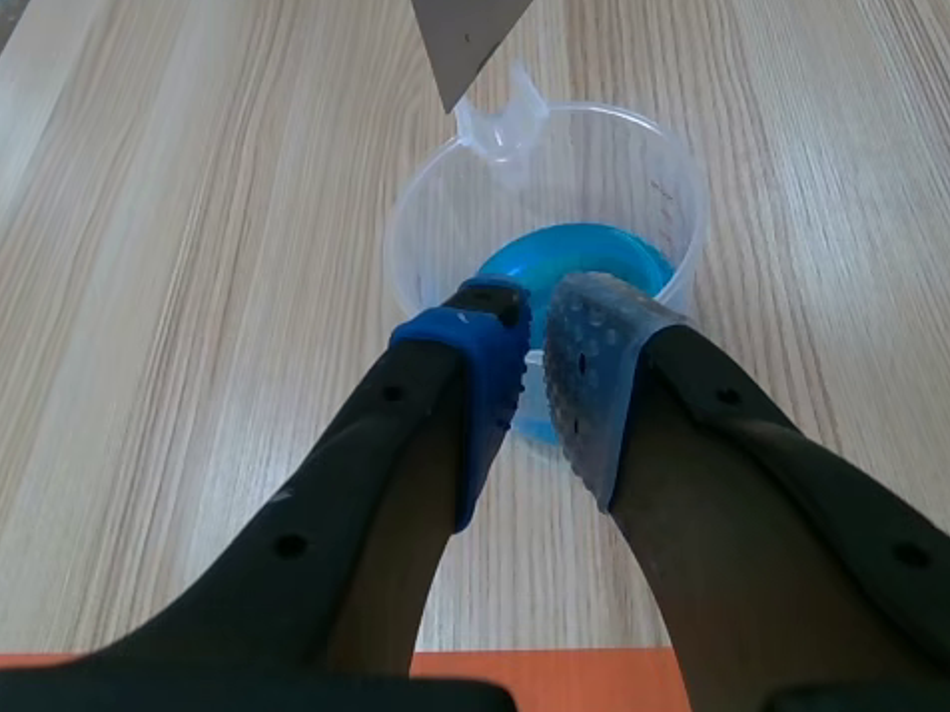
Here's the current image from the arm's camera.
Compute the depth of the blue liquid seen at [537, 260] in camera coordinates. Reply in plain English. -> The blue liquid seen at [537, 260] sits 272 mm from the camera.
